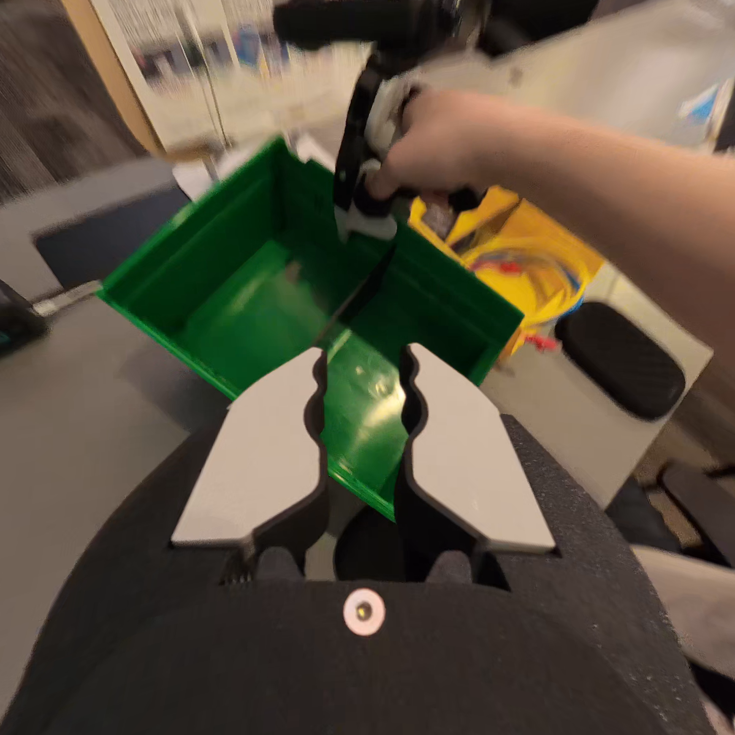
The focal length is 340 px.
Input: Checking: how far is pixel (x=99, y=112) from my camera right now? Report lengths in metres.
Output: 1.523 metres.
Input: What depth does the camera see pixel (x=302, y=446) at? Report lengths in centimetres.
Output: 8.2 centimetres.
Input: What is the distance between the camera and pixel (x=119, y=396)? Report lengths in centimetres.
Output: 36.4 centimetres.
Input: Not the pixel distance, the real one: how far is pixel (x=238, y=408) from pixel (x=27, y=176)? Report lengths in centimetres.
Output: 192.8 centimetres.
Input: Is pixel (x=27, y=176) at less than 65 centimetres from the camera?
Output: No.
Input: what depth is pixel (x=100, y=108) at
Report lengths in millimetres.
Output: 1530 millimetres.
